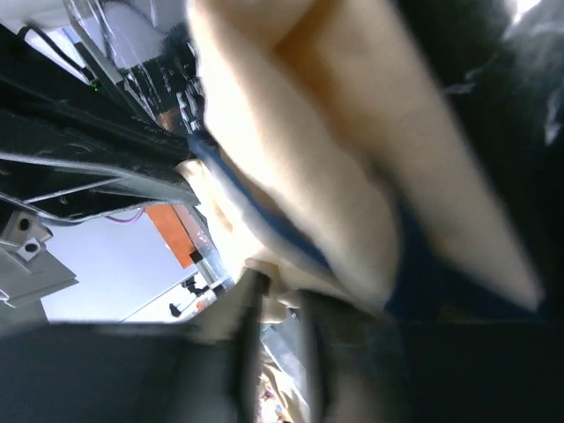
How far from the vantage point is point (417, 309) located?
0.074 m

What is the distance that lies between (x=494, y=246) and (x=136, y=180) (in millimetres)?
125

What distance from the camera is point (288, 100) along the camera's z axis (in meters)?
0.070

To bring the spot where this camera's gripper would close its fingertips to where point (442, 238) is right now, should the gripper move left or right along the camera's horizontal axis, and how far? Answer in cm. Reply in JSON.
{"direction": "right", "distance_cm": 3.1}

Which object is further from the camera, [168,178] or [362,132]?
[168,178]

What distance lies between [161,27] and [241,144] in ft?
0.276

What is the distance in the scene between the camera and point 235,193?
10.3 centimetres

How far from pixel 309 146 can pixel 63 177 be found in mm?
123

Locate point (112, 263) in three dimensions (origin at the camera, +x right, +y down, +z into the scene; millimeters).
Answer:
(-1098, 303, 2176)

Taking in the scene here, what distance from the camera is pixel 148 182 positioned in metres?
0.139

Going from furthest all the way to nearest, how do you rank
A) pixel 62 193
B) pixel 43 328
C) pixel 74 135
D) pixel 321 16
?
pixel 62 193 > pixel 74 135 > pixel 321 16 > pixel 43 328

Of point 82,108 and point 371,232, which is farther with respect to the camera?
point 82,108

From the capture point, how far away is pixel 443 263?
68 millimetres

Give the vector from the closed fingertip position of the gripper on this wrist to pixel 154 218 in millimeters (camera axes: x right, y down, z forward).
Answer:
(-271, -12, 568)

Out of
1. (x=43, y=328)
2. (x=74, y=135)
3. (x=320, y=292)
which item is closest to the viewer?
(x=43, y=328)

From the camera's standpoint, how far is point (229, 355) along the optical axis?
4.6cm

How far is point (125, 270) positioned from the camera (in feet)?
7.237

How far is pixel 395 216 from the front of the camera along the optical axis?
0.227 ft

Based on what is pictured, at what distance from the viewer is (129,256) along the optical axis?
220.6 cm

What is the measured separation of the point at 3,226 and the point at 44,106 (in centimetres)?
6.9

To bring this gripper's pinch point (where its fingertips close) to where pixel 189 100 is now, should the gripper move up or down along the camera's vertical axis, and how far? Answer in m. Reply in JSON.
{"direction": "up", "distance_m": 0.073}

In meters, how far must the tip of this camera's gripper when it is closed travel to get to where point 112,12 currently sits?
0.171

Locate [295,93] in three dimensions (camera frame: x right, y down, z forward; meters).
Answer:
(0.002, -0.025, 0.071)

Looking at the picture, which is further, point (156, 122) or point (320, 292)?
point (156, 122)

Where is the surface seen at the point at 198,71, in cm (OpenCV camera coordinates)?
(-3.2, -5.3, 12.8)

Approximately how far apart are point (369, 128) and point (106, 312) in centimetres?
250.5
